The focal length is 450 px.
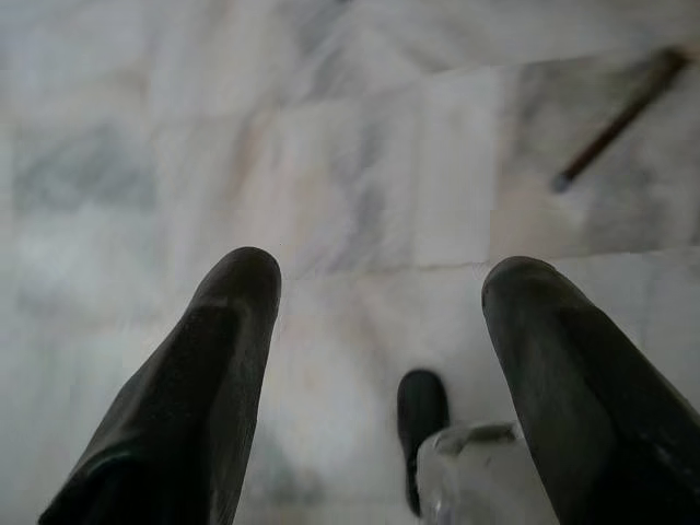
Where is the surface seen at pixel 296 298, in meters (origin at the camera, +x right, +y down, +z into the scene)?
(-0.085, 0.059, 0.654)

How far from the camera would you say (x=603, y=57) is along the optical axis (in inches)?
31.41

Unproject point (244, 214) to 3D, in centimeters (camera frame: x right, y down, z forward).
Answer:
(-16.9, -6.6, 67.7)

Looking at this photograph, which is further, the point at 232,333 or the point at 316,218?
the point at 316,218

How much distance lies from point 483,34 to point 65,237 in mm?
802

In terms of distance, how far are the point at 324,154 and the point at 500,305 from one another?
61.6cm

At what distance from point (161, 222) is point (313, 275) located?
0.262 m

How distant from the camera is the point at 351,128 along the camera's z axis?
0.687 meters

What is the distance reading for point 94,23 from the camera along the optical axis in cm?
81.3

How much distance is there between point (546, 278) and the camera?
9.0cm

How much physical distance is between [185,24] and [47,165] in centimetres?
35.2

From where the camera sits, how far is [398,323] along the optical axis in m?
0.634

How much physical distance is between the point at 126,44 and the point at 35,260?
41.8 cm

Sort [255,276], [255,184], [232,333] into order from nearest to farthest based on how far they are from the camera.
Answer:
[232,333]
[255,276]
[255,184]

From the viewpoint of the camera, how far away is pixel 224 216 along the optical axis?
68.1 centimetres

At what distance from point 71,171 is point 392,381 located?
0.655 m

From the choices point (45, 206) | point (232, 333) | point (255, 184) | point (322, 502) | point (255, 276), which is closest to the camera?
point (232, 333)

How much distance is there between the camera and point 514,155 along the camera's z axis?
66.8 centimetres

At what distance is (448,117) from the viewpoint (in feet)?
2.259

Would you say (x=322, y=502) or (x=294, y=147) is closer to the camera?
(x=322, y=502)

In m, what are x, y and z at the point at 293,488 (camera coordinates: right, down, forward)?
(-0.086, 0.326, 0.620)

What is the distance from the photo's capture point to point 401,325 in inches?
24.93

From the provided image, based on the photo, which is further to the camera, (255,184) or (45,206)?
(45,206)
